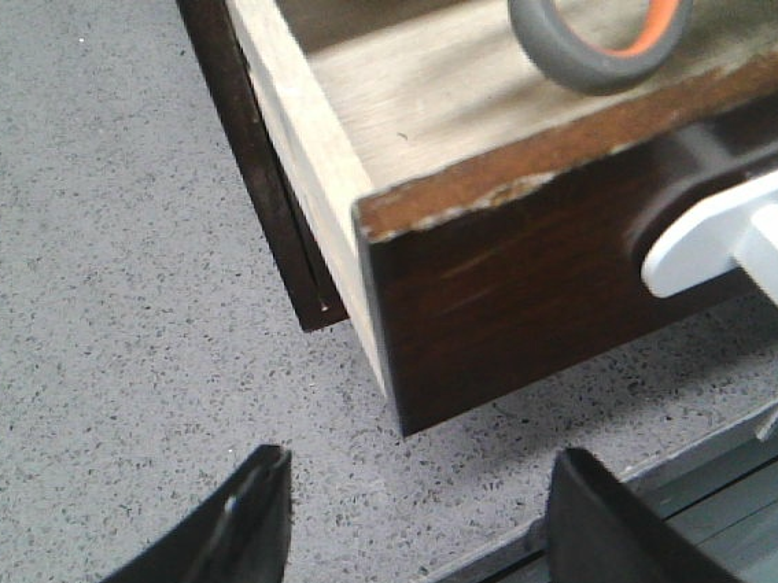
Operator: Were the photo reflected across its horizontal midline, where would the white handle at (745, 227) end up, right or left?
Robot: Right
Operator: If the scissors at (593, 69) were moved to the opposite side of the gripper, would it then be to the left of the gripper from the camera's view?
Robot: Yes
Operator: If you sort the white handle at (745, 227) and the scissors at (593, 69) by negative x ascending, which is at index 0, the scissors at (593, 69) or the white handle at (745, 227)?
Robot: The white handle
